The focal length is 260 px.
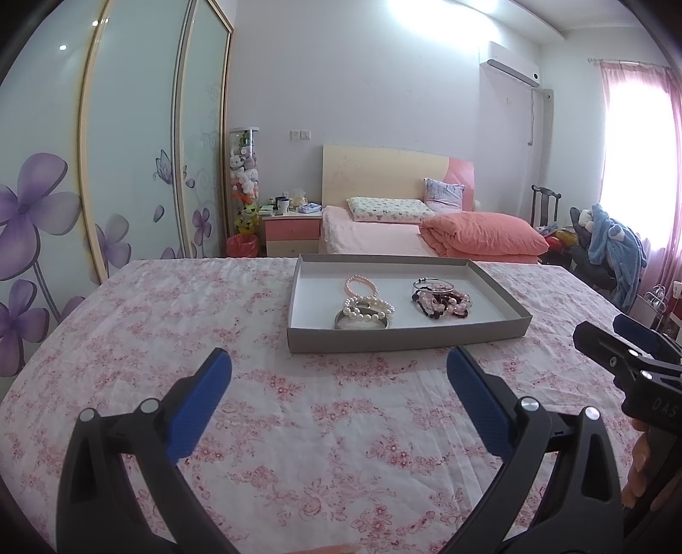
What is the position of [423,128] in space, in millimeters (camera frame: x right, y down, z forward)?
(776, -1395, 2069)

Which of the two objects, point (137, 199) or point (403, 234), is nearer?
point (137, 199)

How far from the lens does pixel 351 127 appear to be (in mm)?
2022

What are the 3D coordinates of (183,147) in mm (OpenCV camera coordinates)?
(-926, -768, 1198)

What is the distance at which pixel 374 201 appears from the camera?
204.0 cm

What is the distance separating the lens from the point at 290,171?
7.003 ft

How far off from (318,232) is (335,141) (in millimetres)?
842

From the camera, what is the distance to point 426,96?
1.93m

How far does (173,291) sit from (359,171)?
204.5 cm

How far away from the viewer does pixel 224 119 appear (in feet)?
5.91

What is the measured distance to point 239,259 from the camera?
0.50 m

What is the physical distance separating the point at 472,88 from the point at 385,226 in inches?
73.28

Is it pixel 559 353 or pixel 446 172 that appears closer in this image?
pixel 559 353

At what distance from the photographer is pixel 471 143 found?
84.94 inches

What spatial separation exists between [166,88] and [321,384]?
1.60m

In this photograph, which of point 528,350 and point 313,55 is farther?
point 313,55

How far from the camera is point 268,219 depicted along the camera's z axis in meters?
1.95

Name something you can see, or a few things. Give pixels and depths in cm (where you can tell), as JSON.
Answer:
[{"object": "pink duvet", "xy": [482, 235], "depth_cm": 120.3}, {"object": "floral cloth", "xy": [171, 324], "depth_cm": 29.8}, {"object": "pink bead bracelet", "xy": [360, 284]}, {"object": "nightstand", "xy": [292, 235], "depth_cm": 202.3}, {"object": "shallow grey tray", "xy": [405, 339], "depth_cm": 27.7}, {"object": "thin silver bangle", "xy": [433, 285]}]
